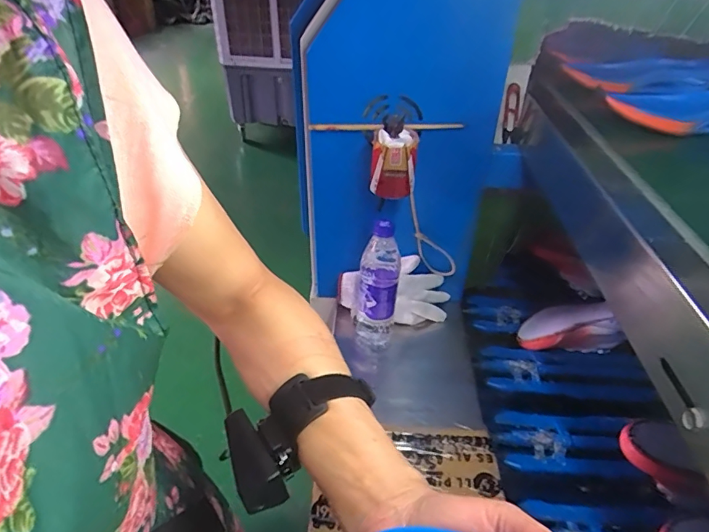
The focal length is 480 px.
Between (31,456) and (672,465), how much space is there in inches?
25.34

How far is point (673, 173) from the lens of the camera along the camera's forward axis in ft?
1.994

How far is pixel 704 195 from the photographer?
1.959 ft

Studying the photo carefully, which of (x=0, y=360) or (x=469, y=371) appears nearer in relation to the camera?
(x=0, y=360)

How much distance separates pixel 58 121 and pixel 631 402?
2.768 ft

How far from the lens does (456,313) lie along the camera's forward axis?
88.7cm

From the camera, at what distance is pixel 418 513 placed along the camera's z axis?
265mm

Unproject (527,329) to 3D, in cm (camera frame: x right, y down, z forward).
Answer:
(30.7, 11.4, 84.7)

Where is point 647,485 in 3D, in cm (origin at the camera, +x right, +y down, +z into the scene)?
(40.0, 29.9, 64.9)

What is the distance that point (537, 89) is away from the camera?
2.418 ft

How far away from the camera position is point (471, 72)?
69.5 cm

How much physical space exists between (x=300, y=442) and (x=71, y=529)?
159 mm

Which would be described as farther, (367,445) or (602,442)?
(602,442)

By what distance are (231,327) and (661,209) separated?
405 mm

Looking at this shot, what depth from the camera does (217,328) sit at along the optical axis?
15.42 inches

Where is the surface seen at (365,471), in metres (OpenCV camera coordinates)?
(0.007, 0.127, 0.295)

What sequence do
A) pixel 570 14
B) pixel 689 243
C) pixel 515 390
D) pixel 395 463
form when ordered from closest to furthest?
pixel 395 463 < pixel 689 243 < pixel 570 14 < pixel 515 390

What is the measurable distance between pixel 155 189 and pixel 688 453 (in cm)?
63.2

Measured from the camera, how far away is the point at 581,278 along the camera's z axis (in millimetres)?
908

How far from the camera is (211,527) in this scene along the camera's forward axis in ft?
1.323

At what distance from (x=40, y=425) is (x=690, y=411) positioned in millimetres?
376

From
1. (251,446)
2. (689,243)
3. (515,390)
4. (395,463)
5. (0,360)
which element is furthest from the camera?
(515,390)
